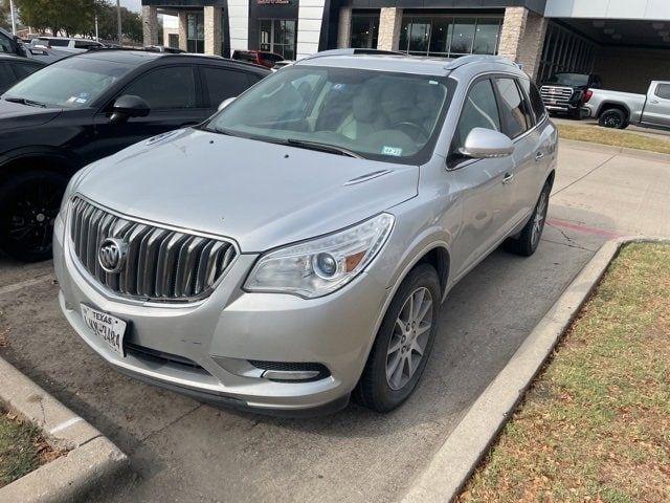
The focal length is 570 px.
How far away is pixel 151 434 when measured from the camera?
2766mm

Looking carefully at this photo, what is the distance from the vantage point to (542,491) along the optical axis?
99.3 inches

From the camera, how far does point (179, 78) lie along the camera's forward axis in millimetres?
5648

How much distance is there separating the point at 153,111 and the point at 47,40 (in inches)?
1135

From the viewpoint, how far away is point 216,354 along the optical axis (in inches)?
95.2

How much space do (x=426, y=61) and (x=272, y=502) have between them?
2.98 meters

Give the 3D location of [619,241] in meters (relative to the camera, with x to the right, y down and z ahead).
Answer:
(3.07, -0.11, 6.18)

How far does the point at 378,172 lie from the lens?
3.02m

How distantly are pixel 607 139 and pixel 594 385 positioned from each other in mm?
14556

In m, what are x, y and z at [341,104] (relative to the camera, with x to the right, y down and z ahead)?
(0.04, -0.96, 3.75)

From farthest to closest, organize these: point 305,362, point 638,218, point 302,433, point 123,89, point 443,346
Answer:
point 638,218, point 123,89, point 443,346, point 302,433, point 305,362

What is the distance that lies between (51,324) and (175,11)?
1655 inches

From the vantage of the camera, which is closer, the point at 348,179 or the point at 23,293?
the point at 348,179

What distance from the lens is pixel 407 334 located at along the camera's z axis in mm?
3014

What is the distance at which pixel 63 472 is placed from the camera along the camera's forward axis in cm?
228

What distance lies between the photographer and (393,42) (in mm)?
29500

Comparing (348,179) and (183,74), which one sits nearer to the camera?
(348,179)

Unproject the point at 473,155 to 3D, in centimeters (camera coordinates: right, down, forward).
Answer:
(81, -56, 332)

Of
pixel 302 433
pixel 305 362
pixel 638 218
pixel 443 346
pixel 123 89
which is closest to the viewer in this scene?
pixel 305 362

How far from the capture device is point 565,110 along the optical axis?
24031 mm

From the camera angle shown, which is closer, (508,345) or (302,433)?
(302,433)

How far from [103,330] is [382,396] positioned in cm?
138

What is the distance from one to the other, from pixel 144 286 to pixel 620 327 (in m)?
3.33
